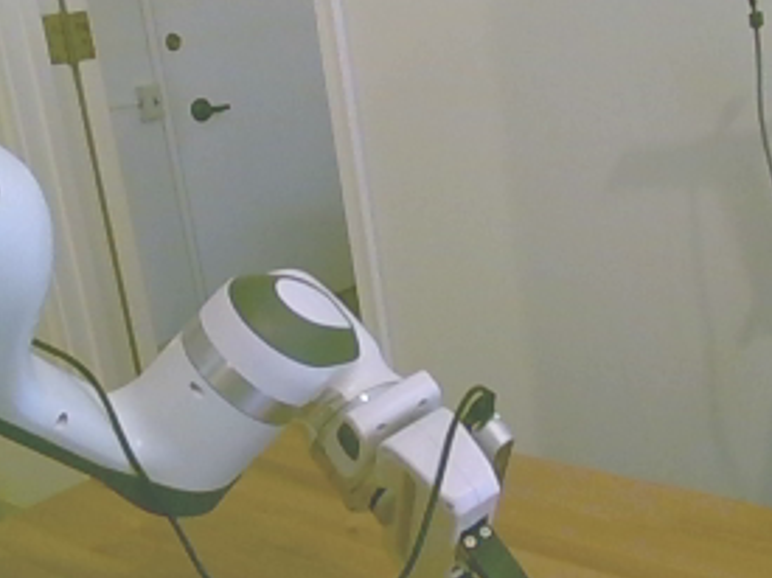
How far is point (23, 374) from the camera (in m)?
0.62
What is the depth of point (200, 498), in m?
0.73
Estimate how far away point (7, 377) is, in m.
0.60
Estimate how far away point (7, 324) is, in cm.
57.1
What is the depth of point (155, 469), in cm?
71.1
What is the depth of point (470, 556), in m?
0.69
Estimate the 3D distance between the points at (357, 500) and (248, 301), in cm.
16.7
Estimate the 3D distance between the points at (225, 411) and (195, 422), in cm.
2.2
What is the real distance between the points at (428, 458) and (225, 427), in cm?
13.4
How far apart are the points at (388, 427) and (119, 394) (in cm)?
18.5
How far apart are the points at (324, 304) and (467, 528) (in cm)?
17.7
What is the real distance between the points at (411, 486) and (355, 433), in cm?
5.1
